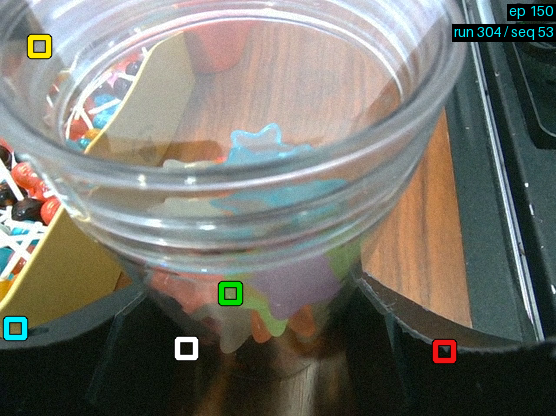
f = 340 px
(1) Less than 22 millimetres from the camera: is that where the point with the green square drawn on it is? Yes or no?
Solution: No.
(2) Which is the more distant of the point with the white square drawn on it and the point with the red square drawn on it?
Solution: The point with the white square drawn on it.
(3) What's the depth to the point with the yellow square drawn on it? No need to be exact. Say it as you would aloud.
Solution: Seventy-seven millimetres.
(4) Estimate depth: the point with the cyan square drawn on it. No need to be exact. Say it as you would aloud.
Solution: One hundred one millimetres.
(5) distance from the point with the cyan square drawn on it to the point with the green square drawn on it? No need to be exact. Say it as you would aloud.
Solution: Ninety-one millimetres.
